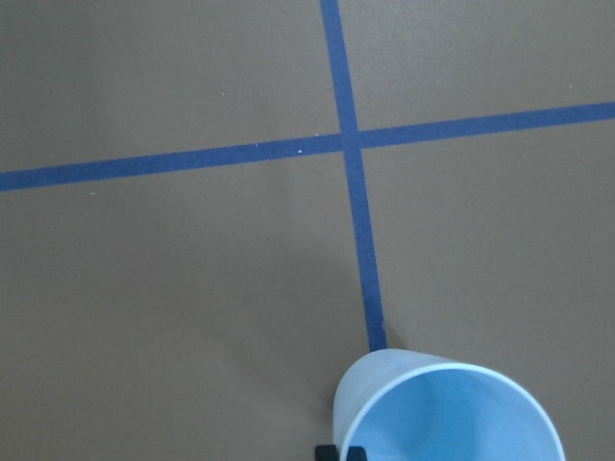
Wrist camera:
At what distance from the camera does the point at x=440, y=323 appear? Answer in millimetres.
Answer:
253 mm
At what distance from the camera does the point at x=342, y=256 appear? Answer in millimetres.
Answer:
249 mm
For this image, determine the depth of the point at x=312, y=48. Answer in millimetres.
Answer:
253 mm
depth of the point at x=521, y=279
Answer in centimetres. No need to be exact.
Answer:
26 cm
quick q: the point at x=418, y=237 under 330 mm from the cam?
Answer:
yes
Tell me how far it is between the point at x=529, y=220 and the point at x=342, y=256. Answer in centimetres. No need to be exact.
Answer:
11 cm
